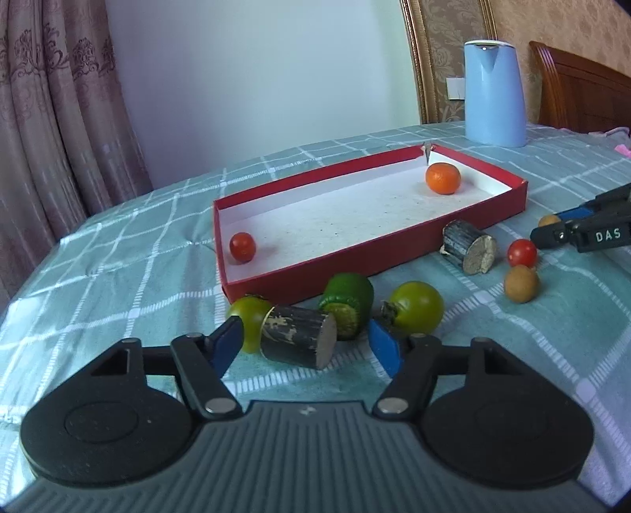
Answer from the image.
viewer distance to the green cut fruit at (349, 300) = 6.5 inches
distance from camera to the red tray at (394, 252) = 8.5 inches
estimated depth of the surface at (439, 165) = 12.4 inches
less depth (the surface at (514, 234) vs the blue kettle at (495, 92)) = the surface at (514, 234)
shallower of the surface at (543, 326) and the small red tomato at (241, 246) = the surface at (543, 326)
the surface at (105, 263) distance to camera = 13.0 inches
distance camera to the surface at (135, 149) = 44.1 inches
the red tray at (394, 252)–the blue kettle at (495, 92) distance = 19.7 inches
